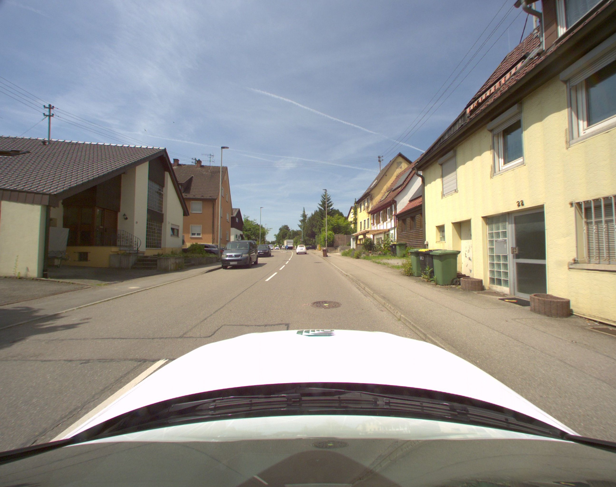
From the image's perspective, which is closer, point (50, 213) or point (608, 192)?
point (608, 192)

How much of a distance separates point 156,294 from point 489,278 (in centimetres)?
998

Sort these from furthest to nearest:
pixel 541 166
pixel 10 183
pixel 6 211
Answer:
pixel 10 183 → pixel 6 211 → pixel 541 166

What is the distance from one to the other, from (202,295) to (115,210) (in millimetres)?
10874

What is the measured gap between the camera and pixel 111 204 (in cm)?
1330

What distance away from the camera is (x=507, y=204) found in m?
5.54

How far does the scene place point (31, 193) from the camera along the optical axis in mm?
8381

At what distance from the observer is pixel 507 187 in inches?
218

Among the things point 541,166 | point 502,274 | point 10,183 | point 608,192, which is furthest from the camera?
point 10,183

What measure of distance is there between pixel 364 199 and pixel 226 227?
789 inches

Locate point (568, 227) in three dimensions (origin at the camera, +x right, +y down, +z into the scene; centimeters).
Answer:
(471, -26, 424)

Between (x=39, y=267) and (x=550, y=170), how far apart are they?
1509 cm

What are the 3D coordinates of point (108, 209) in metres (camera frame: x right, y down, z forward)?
(-11.50, -1.84, 13.03)

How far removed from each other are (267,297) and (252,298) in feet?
1.52

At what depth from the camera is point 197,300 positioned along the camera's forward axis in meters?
6.58

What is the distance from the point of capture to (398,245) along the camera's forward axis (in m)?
17.2

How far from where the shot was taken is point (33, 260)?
8.21 meters

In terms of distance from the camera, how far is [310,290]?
7670 millimetres

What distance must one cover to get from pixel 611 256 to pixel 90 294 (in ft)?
40.2

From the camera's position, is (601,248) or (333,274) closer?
(601,248)

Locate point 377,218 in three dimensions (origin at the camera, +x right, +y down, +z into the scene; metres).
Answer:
(6.87, -2.50, 24.38)

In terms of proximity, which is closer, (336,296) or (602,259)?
(602,259)

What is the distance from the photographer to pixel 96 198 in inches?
482
